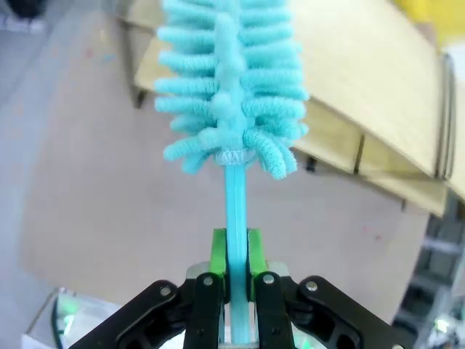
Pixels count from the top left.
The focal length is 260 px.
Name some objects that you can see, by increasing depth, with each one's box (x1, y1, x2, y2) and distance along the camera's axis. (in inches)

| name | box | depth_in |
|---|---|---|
| light wooden shelf | [134, 0, 465, 216] | 9.6 |
| gray metal rack | [393, 194, 465, 349] | 51.3 |

